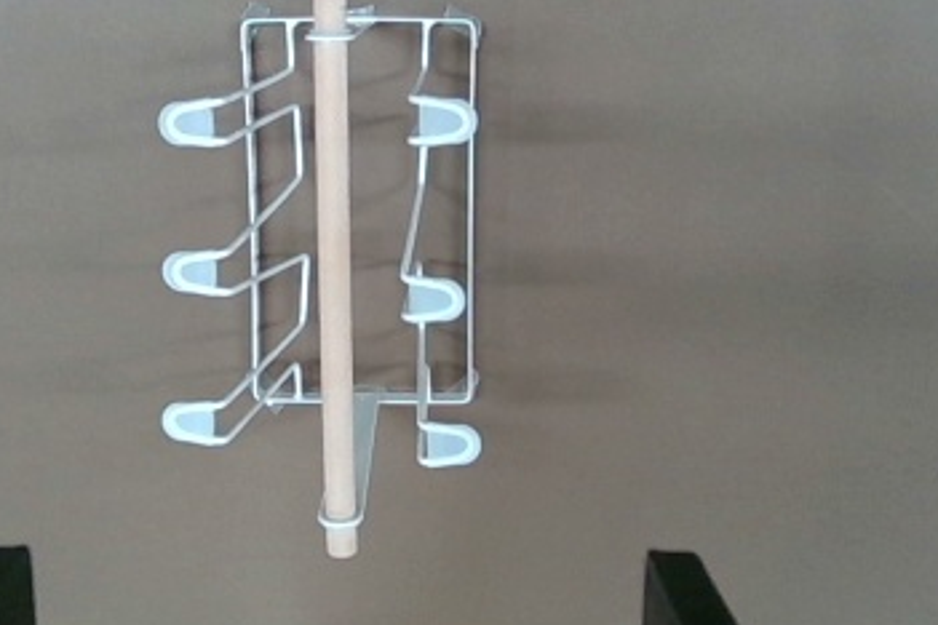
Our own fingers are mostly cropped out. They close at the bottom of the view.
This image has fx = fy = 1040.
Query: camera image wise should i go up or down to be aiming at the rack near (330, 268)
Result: up
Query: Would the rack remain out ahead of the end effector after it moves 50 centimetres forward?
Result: no
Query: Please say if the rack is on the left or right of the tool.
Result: left
